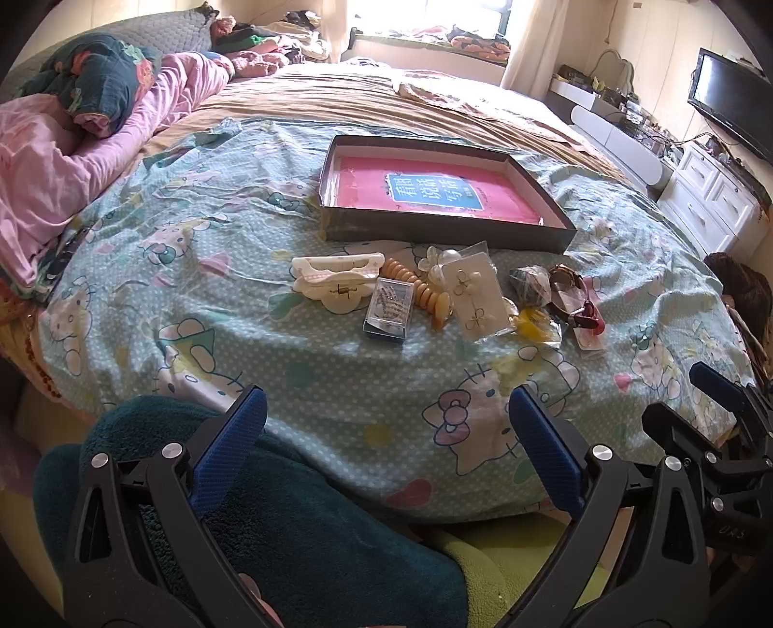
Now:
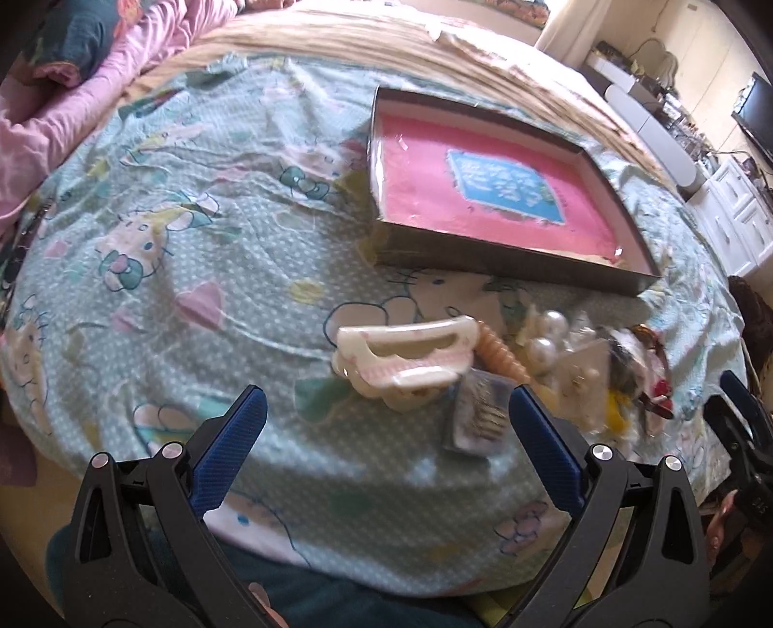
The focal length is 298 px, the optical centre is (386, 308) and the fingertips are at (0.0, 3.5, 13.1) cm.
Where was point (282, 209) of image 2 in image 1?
[268, 217]
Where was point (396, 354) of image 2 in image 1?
[327, 269]
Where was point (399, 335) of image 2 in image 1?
[329, 260]
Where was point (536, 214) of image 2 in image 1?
[455, 205]
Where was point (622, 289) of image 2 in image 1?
[540, 246]
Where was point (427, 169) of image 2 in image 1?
[369, 187]
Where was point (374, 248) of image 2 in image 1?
[324, 230]
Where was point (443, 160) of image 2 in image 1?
[382, 180]
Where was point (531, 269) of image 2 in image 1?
[443, 234]
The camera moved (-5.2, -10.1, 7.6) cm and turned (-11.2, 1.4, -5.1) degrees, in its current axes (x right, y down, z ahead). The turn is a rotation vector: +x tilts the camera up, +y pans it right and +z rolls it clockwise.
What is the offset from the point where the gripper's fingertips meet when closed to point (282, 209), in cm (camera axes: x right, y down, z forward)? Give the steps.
Same point in image 1: (268, 217)
Lens distortion: too large to triangulate
Estimated depth ≈ 20.1 cm
Right of the camera ≈ -7.6 cm
Down from the camera ≈ -7.2 cm
From the fingertips = (right, down, depth) - fingertips = (-7.6, -7.2, 20.1) - (0.0, 3.5, 13.1) = (-7.6, -10.7, 7.0) cm
Would closing now pinch that exact spot? no
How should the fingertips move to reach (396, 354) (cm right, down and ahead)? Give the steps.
Same point in image 1: (327, 269)
Lens distortion: small
Corrected for the turn = (327, 269) rotated by (11.2, -1.4, 5.1) degrees = (323, 201)
Shift in y = 201 - 354 = -153 px
Pixels from centre = 201 - 308 = -107 px
Depth = (focal length × move down - pixels from centre × move ahead) / shift = (298 × (-10.1) - (-107) × 7.6) / (-153) = (-3009.8 - (-813.2)) / (-153) = -2196.6 / (-153) = 14.4 cm
Right of the camera = (x - centre x) × depth / focal length = (396 - 386) × 14.4 / 298 = 0.5 cm
Down from the camera = (y - centre y) × depth / focal length = (354 - 308) × 14.4 / 298 = 2.2 cm
From the fingertips = (right, down, depth) - fingertips = (0.5, 2.2, 14.4) - (0.0, 3.5, 13.1) = (0.5, -1.3, 1.3) cm
Would closing now pinch that exact spot? no
